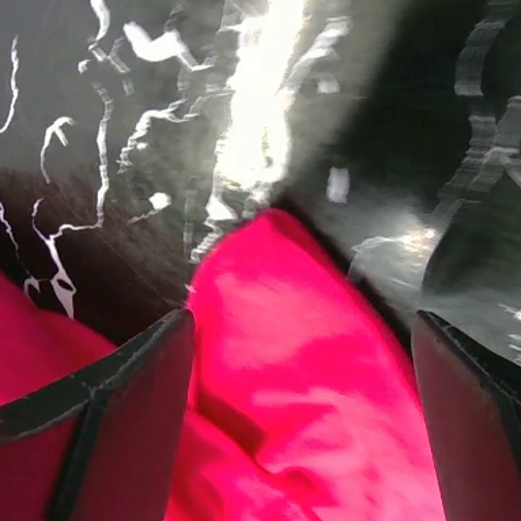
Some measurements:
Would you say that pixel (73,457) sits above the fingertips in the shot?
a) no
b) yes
a
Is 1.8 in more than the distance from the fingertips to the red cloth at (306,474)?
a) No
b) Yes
a
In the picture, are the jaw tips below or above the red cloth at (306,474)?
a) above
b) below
a
